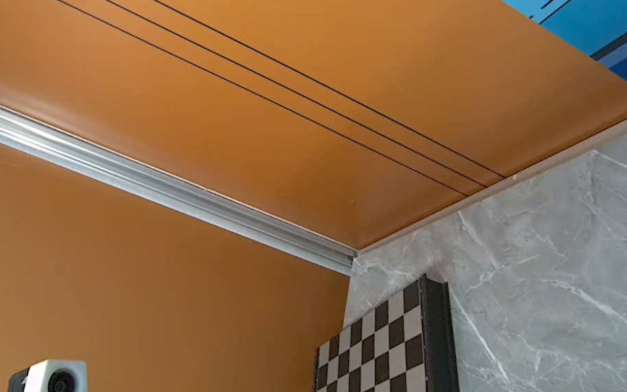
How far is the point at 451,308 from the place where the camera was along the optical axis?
63.2 centimetres

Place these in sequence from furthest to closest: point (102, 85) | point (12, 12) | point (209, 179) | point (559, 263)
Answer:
1. point (209, 179)
2. point (102, 85)
3. point (12, 12)
4. point (559, 263)

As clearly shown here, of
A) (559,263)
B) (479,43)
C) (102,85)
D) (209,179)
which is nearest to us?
(479,43)

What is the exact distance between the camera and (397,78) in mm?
525

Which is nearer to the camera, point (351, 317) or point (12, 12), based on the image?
point (12, 12)

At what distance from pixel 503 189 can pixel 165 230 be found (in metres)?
0.572

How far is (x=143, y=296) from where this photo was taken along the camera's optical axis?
79.6 centimetres

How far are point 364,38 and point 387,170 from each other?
250mm

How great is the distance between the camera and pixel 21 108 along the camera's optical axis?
0.754 meters

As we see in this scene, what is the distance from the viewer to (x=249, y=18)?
489mm

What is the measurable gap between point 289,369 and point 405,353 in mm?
305

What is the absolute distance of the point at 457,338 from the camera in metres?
0.605

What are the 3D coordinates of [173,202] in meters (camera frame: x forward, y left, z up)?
(0.856, 0.260, -0.008)

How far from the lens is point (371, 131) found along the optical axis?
62.3 cm

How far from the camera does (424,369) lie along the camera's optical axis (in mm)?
584

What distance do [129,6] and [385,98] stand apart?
0.312 m

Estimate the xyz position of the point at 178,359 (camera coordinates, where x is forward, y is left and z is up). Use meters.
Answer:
(0.788, 0.227, -0.252)

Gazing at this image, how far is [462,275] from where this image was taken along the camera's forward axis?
0.631 m

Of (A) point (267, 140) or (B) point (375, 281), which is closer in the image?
(A) point (267, 140)

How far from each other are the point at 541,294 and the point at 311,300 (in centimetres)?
49.3

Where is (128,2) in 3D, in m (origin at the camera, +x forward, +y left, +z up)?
(0.501, 0.208, 0.203)

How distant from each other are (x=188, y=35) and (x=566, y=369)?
51.3 centimetres

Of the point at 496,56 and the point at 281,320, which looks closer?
the point at 496,56
